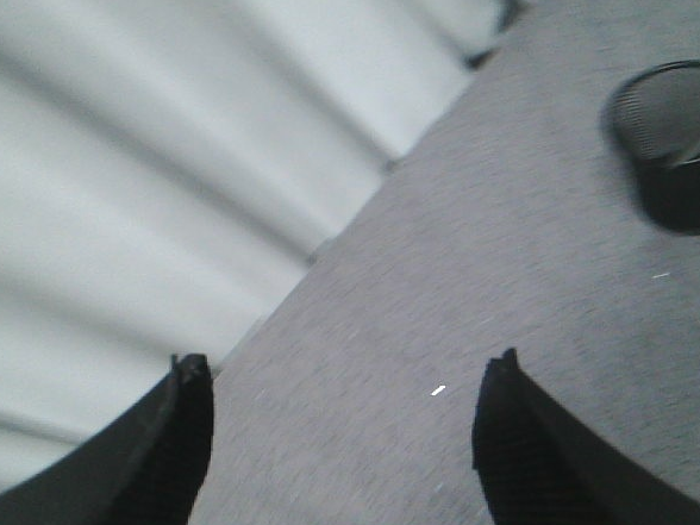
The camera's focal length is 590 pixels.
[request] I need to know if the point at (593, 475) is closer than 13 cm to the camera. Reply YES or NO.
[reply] YES
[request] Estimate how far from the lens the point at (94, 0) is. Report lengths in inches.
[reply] About 15.1 in.
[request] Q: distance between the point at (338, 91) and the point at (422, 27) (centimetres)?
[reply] About 10.1 cm.
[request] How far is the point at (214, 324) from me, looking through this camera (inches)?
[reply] I'd say 24.0 in.
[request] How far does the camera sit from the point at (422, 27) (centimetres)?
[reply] It's about 55.5 cm away.
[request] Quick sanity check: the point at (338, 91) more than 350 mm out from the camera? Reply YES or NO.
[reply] YES
